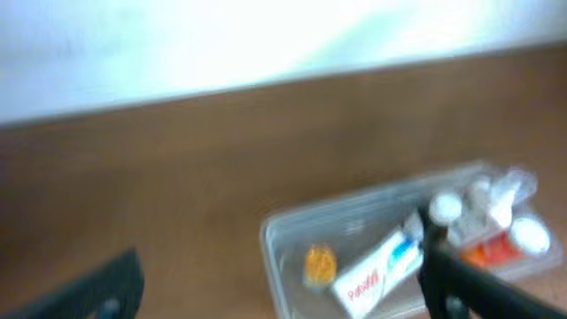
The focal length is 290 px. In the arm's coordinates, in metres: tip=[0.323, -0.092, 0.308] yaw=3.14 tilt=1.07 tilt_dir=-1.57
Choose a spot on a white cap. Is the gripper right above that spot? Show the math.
White cap: at (446, 205)
Going straight down, the gripper lands: below the image
Error right in the image ≈ 0.187 m
Error up in the image ≈ 0.121 m
Image right, in the arm's axes = (cos(yaw), sin(yaw)) = (cos(3.14), sin(3.14)) = (-1.000, 0.002)
Image up, in the arm's axes = (-sin(yaw), cos(yaw)) = (-0.002, -1.000)
Move = error right · image right + error up · image up = 0.187 · (-1.000, 0.002) + 0.121 · (-0.002, -1.000) = (-0.187, -0.121) m
Goal = tip + move = (0.323, -0.092) + (-0.187, -0.121) = (0.136, -0.213) m
Distance to move = √((-0.187)² + (-0.121)²) = 0.223 m
Lined up (within 0.02 m)? 0.223 ≥ 0.02, so no
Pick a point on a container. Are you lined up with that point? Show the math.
Container: at (349, 221)
Going straight down, the gripper lands: below the image
Error right in the image ≈ 0.093 m
Error up in the image ≈ 0.135 m
Image right, in the arm's axes = (cos(yaw), sin(yaw)) = (cos(3.14), sin(3.14)) = (-1.000, 0.002)
Image up, in the arm's axes = (-sin(yaw), cos(yaw)) = (-0.002, -1.000)
Move = error right · image right + error up · image up = 0.093 · (-1.000, 0.002) + 0.135 · (-0.002, -1.000) = (-0.093, -0.135) m
Goal = tip + move = (0.323, -0.092) + (-0.093, -0.135) = (0.230, -0.227) m
Distance to move = √((-0.093)² + (-0.135)²) = 0.164 m
Lined up (within 0.02 m)? 0.164 ≥ 0.02, so no
